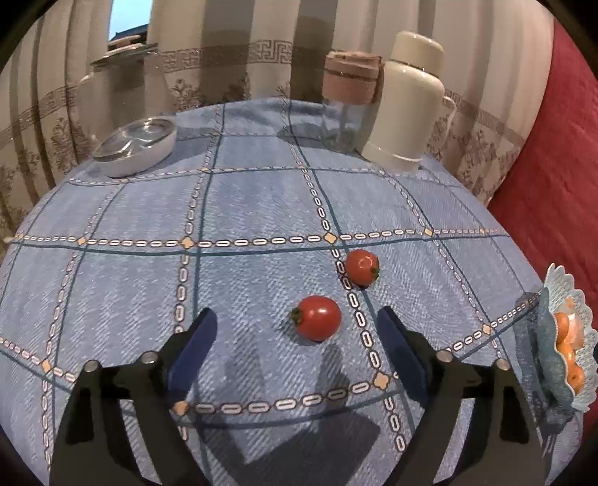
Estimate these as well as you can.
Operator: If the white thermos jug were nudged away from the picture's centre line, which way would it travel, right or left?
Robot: right
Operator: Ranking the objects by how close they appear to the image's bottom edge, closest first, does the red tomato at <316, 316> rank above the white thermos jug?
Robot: yes
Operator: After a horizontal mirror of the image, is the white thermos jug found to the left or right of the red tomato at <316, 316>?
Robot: left
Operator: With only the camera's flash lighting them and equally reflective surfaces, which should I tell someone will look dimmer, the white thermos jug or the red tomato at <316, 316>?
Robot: the white thermos jug
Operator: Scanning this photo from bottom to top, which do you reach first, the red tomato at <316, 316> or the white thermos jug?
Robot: the red tomato
